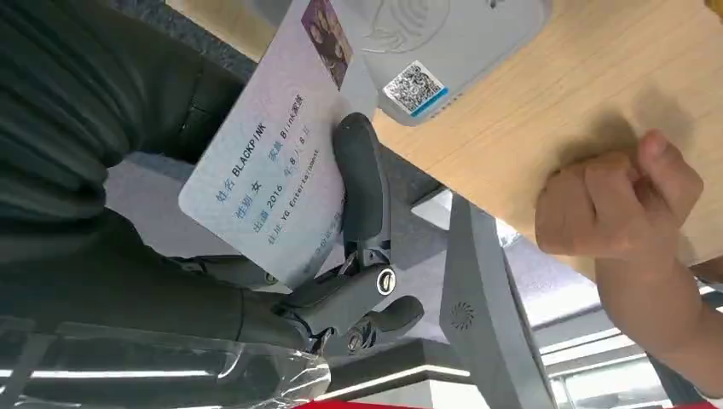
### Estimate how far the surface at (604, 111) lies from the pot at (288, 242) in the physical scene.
I can't answer that: there isn't a pot in the photo.

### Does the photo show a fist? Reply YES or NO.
YES.

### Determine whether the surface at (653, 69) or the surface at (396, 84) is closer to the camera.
The surface at (653, 69) and the surface at (396, 84) differ in depth, and the closer of them is the surface at (396, 84).

